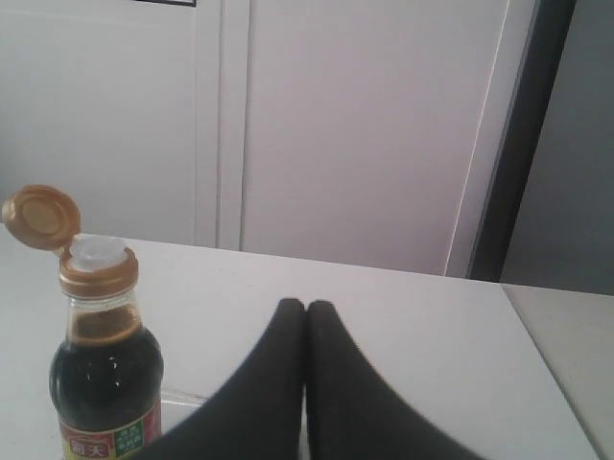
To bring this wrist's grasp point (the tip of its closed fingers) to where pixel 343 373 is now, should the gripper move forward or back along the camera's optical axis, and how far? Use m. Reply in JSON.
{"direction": "back", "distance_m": 0.038}

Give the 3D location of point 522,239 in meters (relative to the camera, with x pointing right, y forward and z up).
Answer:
(0.460, 1.012, -0.064)

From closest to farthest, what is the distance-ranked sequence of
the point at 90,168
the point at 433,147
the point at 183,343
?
1. the point at 183,343
2. the point at 433,147
3. the point at 90,168

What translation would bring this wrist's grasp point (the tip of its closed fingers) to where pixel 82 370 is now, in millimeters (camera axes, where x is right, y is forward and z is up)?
(-129, 155, -61)

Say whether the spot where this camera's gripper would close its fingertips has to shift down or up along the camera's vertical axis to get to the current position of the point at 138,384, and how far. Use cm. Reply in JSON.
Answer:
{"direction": "down", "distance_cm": 7.4}

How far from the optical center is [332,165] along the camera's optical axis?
1111 mm

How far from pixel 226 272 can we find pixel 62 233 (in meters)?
0.451

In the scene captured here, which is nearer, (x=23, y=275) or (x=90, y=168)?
(x=23, y=275)

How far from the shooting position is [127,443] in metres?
0.295

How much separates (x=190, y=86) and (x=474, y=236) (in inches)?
29.55

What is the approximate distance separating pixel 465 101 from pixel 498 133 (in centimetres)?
10.3

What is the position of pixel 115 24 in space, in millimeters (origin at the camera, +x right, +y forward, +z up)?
(-424, 1063, 412)

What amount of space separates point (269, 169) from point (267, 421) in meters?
1.085

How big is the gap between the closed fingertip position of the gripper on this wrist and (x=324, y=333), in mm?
24

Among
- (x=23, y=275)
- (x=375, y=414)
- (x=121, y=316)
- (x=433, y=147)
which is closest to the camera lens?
(x=375, y=414)

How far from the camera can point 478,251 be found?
42.73 inches

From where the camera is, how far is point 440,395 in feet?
1.671

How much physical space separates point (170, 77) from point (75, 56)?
224mm

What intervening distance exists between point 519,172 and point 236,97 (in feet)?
2.100

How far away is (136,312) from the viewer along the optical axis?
293mm

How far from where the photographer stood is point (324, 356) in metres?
0.088

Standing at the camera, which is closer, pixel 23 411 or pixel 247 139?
pixel 23 411

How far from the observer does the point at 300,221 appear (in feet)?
3.857

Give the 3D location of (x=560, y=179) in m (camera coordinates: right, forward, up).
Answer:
(0.511, 0.956, 0.059)

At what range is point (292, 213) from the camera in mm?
1172

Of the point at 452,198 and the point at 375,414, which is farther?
the point at 452,198

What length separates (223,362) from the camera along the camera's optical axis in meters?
0.535
